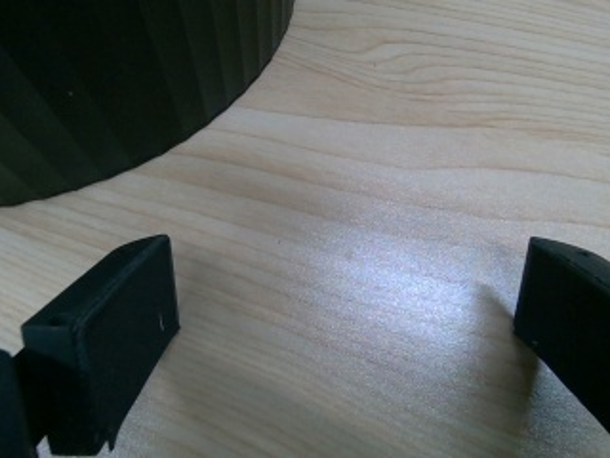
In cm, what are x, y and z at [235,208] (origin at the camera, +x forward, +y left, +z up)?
(11.6, 1.9, 0.6)

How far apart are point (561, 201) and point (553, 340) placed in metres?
0.06

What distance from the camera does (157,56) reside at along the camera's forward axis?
3.86 inches

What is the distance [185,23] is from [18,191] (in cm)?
6.4

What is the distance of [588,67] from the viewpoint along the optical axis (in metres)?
0.14

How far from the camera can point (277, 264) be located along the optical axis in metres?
0.11

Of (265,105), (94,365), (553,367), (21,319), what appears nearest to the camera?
(94,365)

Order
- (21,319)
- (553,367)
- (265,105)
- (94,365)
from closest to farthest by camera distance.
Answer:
(94,365), (553,367), (21,319), (265,105)

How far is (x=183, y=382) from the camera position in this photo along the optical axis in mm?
96

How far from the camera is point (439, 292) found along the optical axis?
10.5 centimetres

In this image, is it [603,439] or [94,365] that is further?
[603,439]

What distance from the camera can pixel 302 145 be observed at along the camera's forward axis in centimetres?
12.6

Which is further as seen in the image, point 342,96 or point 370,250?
point 342,96

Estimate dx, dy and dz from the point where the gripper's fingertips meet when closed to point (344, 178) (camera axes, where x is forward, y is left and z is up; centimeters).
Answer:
(0.8, -0.1, 2.1)

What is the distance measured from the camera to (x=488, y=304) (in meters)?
0.10

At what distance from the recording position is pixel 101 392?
0.201 ft

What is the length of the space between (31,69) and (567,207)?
136mm

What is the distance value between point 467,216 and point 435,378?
4.5cm

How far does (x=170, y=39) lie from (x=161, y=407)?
0.09 metres

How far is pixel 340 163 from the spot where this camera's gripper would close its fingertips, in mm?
28

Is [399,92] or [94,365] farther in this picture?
[399,92]

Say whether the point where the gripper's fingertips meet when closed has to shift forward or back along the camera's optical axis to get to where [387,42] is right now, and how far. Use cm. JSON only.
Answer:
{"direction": "forward", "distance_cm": 3.5}

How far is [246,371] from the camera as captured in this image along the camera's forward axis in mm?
97

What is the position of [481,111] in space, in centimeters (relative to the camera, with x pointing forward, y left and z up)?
(13.2, -5.7, 3.8)

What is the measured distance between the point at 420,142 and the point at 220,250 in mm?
68

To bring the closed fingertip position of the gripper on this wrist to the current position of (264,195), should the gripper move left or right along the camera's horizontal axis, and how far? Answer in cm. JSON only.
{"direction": "left", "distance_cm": 2.2}

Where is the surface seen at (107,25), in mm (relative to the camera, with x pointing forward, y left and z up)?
(85, 41, 42)
